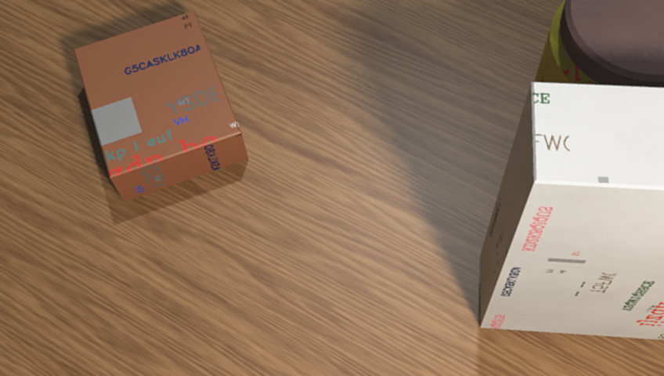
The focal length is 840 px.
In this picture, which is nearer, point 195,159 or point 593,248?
point 593,248

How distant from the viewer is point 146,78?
0.446 m

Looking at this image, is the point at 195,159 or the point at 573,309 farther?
the point at 195,159

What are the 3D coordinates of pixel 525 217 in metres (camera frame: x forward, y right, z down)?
(0.292, 0.067, 0.010)

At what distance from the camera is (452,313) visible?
0.410m

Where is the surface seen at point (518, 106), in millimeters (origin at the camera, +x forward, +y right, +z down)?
(462, 103, -45)

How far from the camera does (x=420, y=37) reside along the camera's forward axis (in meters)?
0.486

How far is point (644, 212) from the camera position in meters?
0.281

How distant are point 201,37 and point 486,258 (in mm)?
195

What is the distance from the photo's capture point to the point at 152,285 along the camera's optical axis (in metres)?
0.424

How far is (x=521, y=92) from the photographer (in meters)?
0.466

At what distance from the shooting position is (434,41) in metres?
0.484

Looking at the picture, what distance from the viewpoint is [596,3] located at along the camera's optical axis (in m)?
0.349

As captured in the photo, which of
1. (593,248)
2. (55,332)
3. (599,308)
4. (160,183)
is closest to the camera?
(593,248)

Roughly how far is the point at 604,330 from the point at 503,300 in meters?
0.061

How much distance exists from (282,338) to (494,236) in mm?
116

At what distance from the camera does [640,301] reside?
0.355 metres

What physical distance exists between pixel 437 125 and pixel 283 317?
0.446ft

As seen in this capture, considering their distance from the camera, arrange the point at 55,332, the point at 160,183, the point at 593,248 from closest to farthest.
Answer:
the point at 593,248, the point at 55,332, the point at 160,183

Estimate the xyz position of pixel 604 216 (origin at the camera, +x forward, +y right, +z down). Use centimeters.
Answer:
(28.6, 9.3, 1.0)

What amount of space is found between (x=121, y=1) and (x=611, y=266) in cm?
33.3

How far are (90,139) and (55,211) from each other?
0.151 feet
